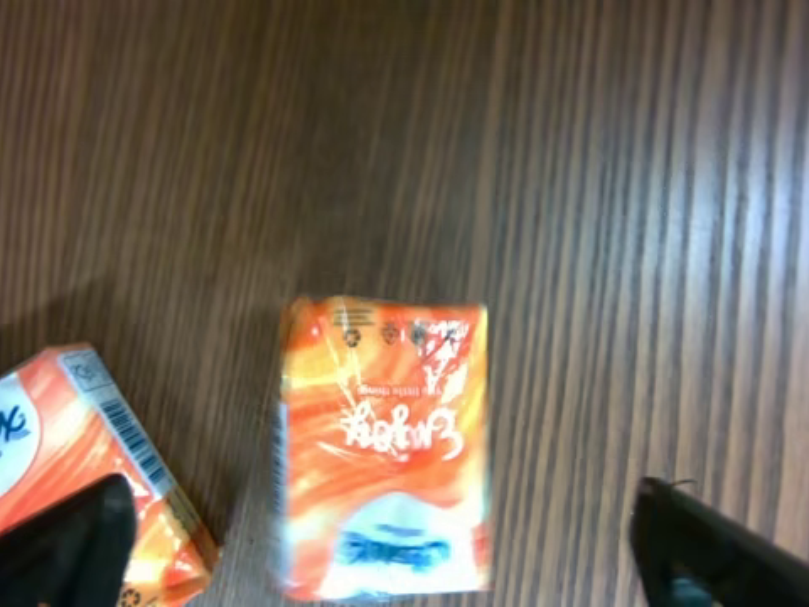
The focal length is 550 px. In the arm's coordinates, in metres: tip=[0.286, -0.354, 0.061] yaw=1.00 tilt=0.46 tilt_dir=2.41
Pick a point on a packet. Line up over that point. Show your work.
Packet: pixel (44, 432)
Where the gripper would land: (364, 425)
Offset right in the picture ≈ -0.080 m
Offset up in the picture ≈ 0.003 m
Picture right, in the arm's axes = (cos(yaw), sin(yaw)) = (cos(1.00), sin(1.00)) = (0.540, 0.841)
Picture up, in the arm's axes = (-sin(yaw), cos(yaw)) = (-0.841, 0.540)
Move = offset right · picture right + offset up · picture up = -0.080 · (0.540, 0.841) + 0.003 · (-0.841, 0.540) = (-0.046, -0.066) m
Target = tip + move = (0.286, -0.354) + (-0.046, -0.066) = (0.240, -0.420) m
Length of the move = √((-0.046)² + (-0.066)²) = 0.080 m
Lined up already (within 0.02 m)? 0.080 ≥ 0.02, so no
